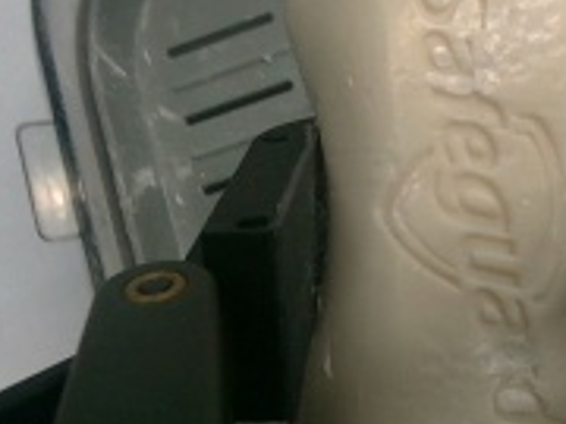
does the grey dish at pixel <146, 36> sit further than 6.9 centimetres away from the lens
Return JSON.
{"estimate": true}
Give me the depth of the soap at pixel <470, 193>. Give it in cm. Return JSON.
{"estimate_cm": 7.5}
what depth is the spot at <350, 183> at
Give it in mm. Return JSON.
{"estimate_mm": 80}
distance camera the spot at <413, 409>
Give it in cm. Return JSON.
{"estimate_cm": 7.5}
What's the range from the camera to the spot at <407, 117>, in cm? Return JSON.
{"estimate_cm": 7.6}
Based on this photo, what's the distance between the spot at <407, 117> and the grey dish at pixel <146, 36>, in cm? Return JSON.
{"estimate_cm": 9.3}
